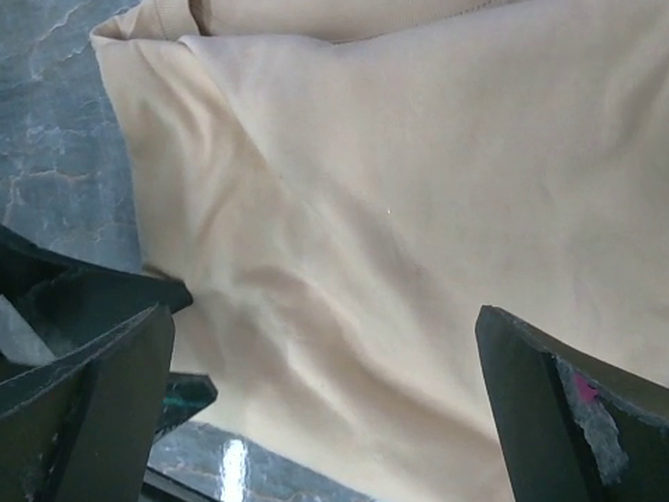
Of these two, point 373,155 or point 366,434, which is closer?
point 373,155

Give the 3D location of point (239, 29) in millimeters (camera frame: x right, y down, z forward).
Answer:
(-47, -110, 269)

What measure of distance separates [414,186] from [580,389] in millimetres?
127

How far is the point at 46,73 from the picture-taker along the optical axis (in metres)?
0.35

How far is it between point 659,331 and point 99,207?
1.010ft

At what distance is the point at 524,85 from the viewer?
18.9 centimetres

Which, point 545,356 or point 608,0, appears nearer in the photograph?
point 545,356

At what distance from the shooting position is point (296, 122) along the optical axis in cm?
21.4

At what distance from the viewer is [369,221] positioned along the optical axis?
0.719ft

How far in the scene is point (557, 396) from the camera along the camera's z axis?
9.9 centimetres

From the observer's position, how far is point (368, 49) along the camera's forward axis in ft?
0.66

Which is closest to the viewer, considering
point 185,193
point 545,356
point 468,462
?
point 545,356

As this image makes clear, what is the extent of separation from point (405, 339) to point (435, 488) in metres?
0.06

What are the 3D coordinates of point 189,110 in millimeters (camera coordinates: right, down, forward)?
(-65, -63, 243)

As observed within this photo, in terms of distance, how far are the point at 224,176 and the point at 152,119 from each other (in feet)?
0.14

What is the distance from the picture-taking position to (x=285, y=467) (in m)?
0.30

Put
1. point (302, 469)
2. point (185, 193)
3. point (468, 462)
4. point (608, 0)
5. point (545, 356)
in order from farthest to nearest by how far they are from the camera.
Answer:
point (302, 469) > point (185, 193) > point (468, 462) > point (608, 0) > point (545, 356)

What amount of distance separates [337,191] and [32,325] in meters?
0.18

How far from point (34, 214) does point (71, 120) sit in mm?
77

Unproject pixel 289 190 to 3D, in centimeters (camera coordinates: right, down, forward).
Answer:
(-1.9, -2.6, 23.6)

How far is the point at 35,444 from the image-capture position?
3.17 inches

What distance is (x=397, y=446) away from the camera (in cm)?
23.2
